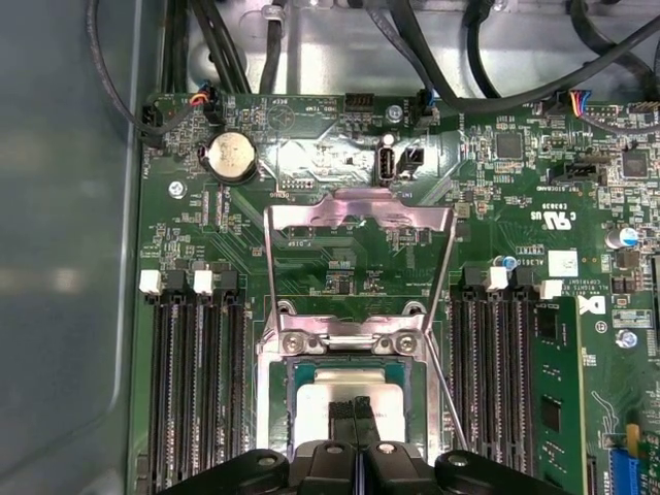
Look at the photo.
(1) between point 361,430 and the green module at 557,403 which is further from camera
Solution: The green module at 557,403
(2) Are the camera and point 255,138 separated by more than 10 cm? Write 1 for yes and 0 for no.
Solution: 1
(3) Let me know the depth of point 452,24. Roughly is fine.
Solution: About 20 cm
